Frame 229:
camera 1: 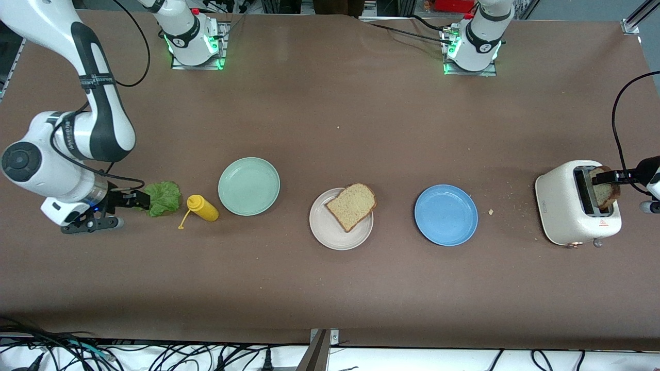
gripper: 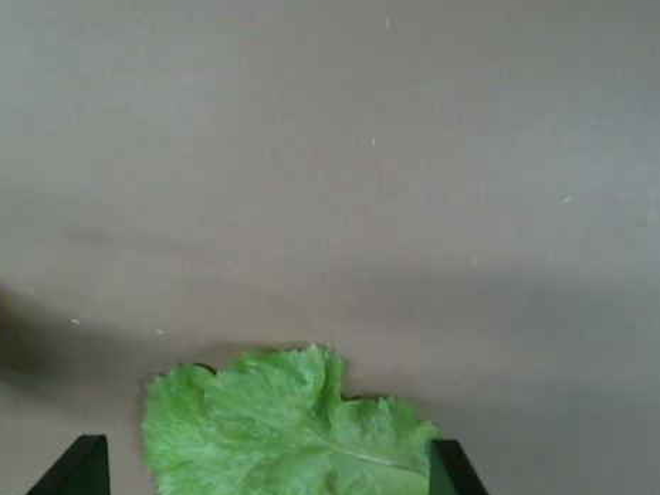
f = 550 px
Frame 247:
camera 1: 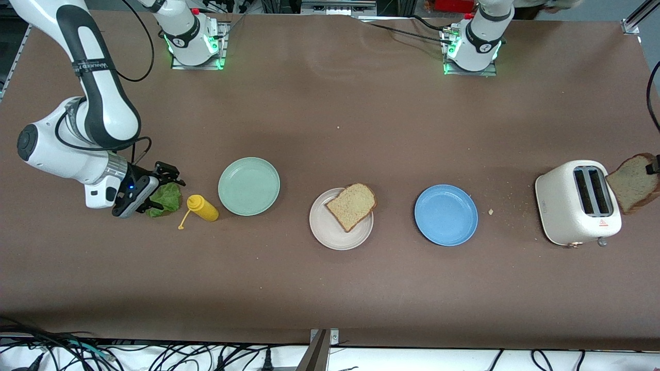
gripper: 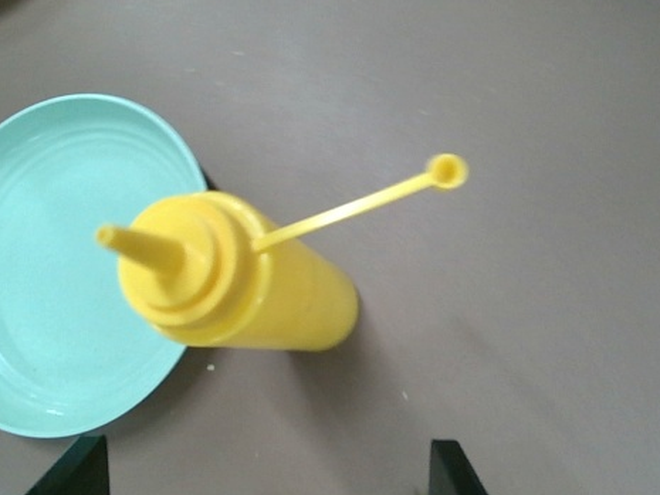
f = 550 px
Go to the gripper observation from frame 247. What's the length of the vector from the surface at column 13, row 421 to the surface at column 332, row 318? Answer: 19.5 centimetres.
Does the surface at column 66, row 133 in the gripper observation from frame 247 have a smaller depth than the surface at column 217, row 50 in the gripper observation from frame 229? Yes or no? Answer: No.
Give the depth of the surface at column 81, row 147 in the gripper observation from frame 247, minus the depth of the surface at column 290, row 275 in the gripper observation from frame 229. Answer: 5.8 centimetres.
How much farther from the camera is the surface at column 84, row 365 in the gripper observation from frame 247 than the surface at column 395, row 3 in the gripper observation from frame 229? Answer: 4.7 centimetres.
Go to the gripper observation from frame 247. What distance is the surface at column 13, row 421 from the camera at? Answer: 29.5 centimetres.
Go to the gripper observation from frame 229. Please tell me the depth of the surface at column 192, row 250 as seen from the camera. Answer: 27.3 centimetres.
